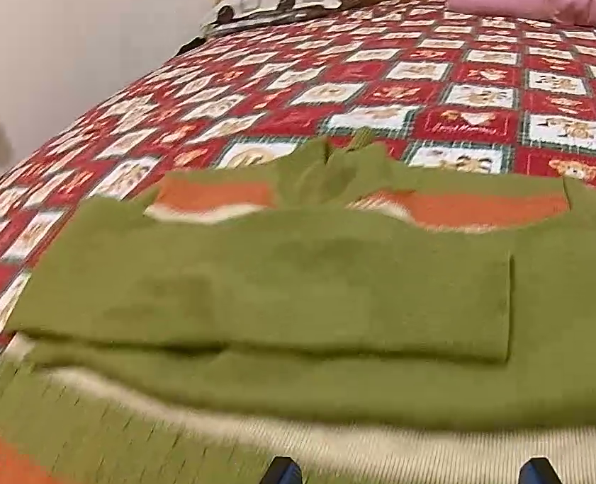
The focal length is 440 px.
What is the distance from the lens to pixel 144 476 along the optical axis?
163 millimetres

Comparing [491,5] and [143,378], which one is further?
[491,5]

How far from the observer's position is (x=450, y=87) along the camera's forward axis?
1.602 feet

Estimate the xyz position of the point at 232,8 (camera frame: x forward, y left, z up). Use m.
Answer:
(1.443, 0.291, 0.873)

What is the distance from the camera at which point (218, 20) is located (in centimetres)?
148.5

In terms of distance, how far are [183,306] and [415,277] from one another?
0.400ft

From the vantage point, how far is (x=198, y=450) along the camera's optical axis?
6.60 inches

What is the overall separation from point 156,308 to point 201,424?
0.259 feet

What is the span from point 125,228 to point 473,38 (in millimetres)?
706

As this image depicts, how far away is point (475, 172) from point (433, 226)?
74 mm

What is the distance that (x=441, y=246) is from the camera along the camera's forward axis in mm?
220

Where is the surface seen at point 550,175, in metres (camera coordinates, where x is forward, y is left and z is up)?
(0.294, -0.188, 0.061)

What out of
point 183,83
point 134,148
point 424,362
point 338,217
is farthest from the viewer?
point 183,83

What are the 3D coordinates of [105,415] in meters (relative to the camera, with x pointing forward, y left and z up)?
(0.197, 0.104, -0.080)

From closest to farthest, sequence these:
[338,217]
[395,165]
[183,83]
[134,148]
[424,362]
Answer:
[424,362], [338,217], [395,165], [134,148], [183,83]

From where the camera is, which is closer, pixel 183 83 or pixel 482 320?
pixel 482 320

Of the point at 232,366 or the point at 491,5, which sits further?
the point at 491,5

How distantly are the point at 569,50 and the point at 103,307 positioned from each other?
0.789m

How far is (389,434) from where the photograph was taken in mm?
152

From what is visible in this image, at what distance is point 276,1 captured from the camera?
4.392 ft

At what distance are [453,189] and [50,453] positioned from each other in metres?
0.295

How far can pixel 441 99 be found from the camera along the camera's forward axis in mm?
458

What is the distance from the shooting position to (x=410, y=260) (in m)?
0.215
